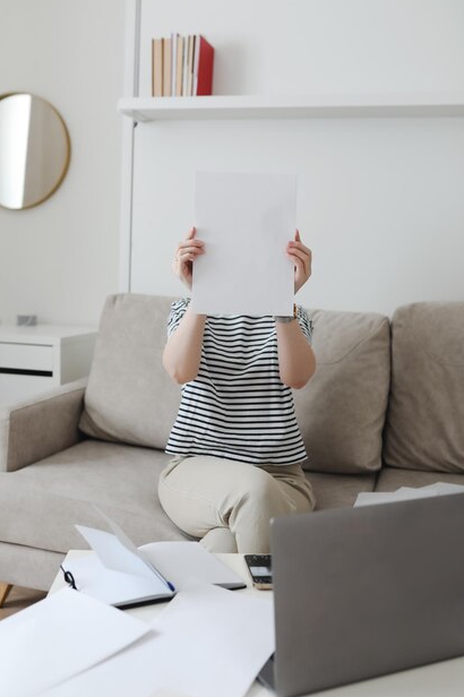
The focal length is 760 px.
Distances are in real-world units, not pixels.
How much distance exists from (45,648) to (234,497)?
767mm

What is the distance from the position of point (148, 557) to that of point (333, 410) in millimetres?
1069

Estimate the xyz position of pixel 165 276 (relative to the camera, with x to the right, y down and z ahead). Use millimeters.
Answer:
(-239, -259, 2731)

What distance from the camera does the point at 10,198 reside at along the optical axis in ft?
10.5

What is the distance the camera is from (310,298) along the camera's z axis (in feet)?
8.47

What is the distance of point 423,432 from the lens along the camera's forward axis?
2.12m

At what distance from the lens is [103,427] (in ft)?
7.64

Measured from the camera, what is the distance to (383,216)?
2.49 metres

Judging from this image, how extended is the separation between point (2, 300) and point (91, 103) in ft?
3.01

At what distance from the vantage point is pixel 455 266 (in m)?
2.44

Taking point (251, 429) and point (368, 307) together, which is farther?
point (368, 307)

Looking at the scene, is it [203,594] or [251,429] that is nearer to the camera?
[203,594]

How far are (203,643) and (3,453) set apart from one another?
4.17 ft

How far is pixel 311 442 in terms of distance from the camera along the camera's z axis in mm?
2117

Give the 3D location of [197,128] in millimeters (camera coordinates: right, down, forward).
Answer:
(-121, -771, 2650)

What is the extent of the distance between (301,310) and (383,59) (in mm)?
1025

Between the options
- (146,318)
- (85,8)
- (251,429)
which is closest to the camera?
(251,429)

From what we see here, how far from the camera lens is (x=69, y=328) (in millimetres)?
3015

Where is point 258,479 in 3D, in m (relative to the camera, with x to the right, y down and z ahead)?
(0.06, 0.28, 1.62)

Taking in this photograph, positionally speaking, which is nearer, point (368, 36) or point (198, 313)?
point (198, 313)

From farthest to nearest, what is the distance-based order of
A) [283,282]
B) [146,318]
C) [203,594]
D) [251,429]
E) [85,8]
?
[85,8], [146,318], [251,429], [283,282], [203,594]

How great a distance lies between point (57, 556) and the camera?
74.6 inches

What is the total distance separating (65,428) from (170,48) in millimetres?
1313
